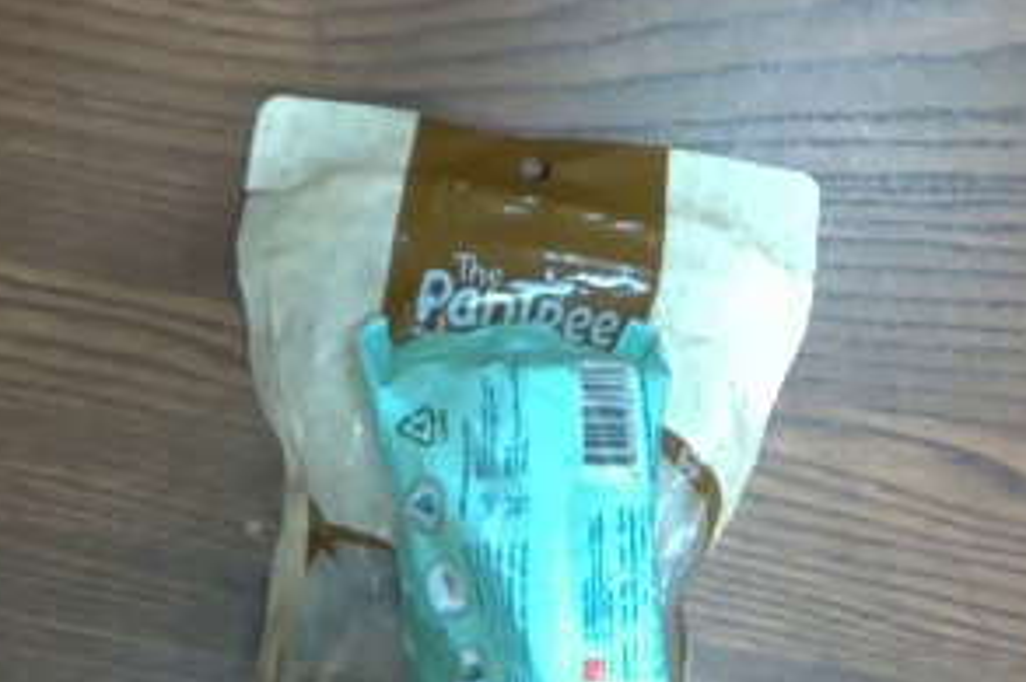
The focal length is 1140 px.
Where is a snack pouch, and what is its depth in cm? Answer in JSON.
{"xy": [541, 257], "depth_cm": 29.1}
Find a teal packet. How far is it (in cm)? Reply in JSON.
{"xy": [516, 410], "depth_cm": 26.6}
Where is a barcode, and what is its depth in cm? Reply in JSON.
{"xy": [611, 379], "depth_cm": 27.5}
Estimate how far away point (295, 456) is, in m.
0.292
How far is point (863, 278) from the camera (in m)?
0.314
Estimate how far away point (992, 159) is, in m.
0.313
